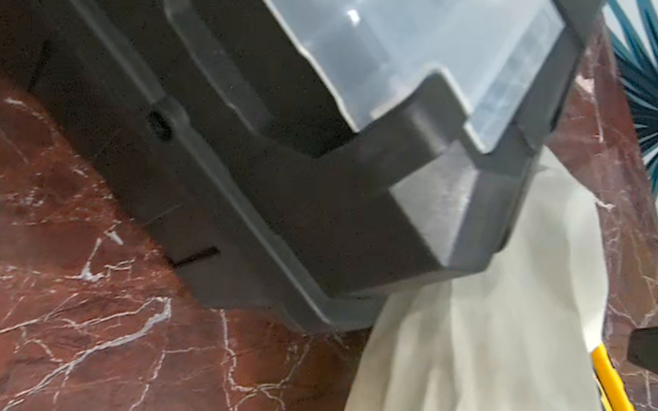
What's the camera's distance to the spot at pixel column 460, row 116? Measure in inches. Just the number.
5.5

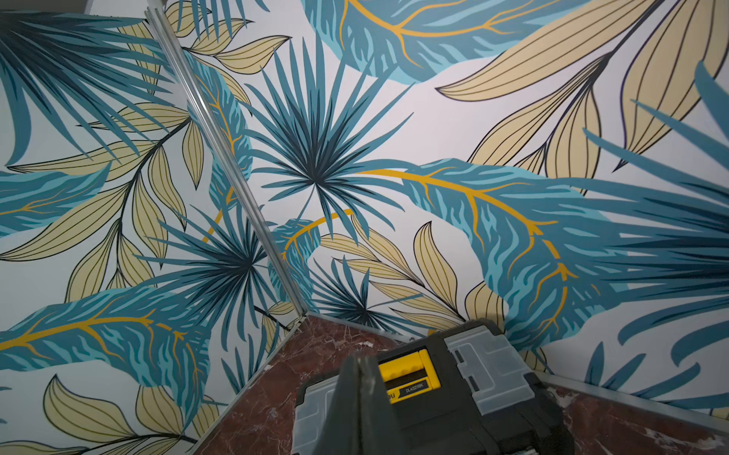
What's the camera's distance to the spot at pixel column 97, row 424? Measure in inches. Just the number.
22.0

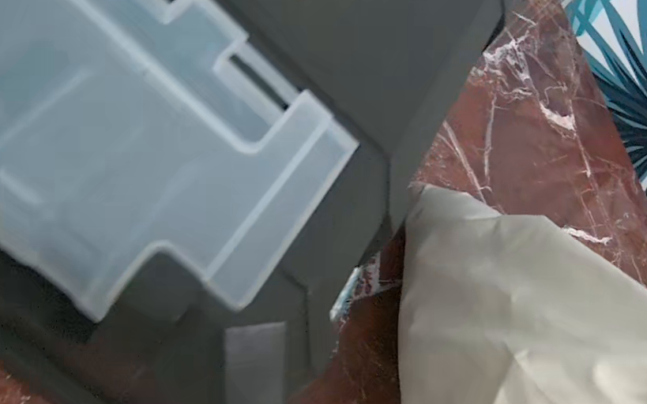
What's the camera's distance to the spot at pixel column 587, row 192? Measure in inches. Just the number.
24.5

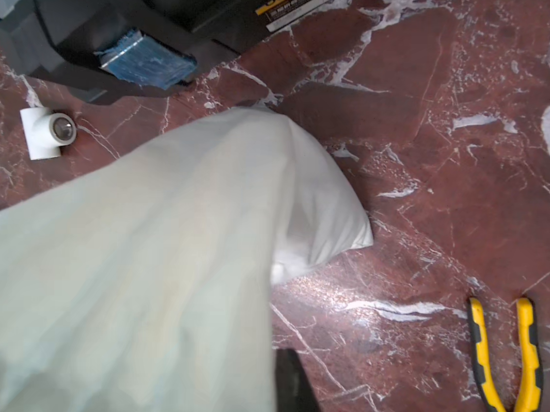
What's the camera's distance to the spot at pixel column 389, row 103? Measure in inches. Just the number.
12.1

